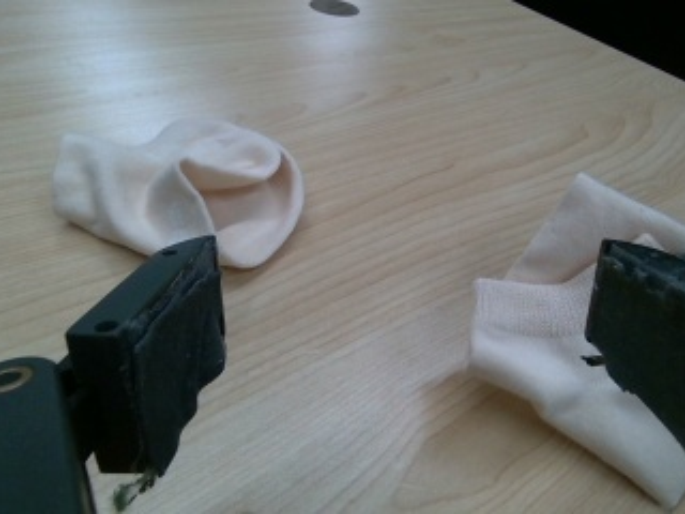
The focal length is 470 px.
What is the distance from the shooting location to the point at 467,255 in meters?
0.219

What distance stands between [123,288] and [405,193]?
188mm

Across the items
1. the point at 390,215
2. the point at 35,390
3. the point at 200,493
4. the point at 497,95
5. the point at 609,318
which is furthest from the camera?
the point at 497,95

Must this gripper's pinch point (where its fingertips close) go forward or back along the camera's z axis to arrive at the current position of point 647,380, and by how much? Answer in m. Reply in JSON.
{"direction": "back", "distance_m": 0.033}

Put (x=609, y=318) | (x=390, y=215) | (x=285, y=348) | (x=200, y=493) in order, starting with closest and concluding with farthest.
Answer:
1. (x=609, y=318)
2. (x=200, y=493)
3. (x=285, y=348)
4. (x=390, y=215)

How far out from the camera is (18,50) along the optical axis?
1.006 ft

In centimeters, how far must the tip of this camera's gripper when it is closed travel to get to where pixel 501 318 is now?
5.6

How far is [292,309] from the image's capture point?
0.607 ft

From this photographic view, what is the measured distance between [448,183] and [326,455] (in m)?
0.168

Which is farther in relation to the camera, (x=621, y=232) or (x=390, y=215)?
(x=390, y=215)

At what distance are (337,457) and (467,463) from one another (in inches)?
1.68

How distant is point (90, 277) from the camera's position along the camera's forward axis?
184mm

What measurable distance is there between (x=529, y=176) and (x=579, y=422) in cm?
17.0

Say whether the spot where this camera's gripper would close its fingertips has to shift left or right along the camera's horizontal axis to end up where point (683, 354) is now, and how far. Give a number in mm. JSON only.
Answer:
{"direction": "right", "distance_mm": 41}

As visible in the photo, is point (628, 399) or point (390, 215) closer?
point (628, 399)

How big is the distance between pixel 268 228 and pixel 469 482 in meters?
0.129

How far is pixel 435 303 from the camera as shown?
0.196m

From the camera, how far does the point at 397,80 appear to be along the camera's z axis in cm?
34.8

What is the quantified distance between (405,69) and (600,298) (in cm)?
31.6

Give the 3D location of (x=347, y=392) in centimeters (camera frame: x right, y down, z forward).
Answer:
(0.2, 4.7, 16.2)

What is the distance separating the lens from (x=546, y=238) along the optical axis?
160 mm

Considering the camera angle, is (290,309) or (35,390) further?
(290,309)

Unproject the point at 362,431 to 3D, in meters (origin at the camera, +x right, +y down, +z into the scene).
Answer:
(0.007, 0.057, 0.153)

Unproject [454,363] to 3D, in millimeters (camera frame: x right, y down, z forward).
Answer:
(43, 41, 176)

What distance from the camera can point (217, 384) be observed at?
0.520 feet

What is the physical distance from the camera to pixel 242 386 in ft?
0.522

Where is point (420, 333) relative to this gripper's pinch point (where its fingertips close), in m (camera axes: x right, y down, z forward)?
(0.017, 0.023, 0.071)
